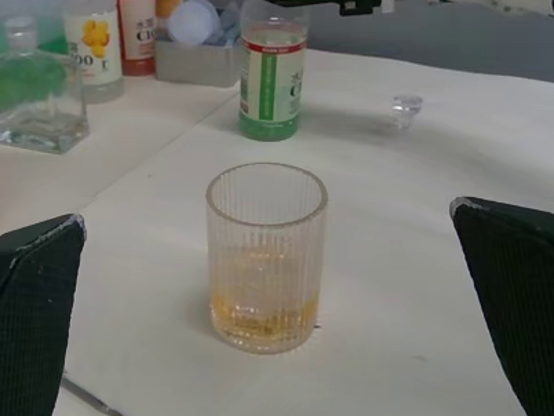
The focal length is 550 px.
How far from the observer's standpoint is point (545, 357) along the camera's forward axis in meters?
0.08

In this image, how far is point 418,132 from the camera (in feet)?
1.90

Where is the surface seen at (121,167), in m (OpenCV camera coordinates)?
(-0.149, -0.039, 0.509)

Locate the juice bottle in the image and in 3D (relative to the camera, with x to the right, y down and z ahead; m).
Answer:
[272,65], at (-0.005, -0.136, 0.511)

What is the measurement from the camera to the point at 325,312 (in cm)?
36.2

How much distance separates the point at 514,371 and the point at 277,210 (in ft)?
0.84

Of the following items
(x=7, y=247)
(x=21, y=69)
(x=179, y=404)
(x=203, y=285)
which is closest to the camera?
(x=7, y=247)

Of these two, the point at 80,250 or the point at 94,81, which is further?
the point at 94,81

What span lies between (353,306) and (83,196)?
0.25m

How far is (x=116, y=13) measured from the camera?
607 millimetres

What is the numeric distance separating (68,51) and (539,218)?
0.61 m

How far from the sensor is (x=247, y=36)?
1.689 ft

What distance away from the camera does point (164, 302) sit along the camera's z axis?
0.36 metres

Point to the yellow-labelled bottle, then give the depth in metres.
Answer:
(91,8), 0.577 metres

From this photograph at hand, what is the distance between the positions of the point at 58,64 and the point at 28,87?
0.122 ft

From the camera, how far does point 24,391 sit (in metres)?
0.07

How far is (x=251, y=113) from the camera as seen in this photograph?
1.803 ft

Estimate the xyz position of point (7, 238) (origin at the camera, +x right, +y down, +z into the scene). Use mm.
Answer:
(-41, 5, 79)

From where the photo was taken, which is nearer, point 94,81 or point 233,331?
point 233,331
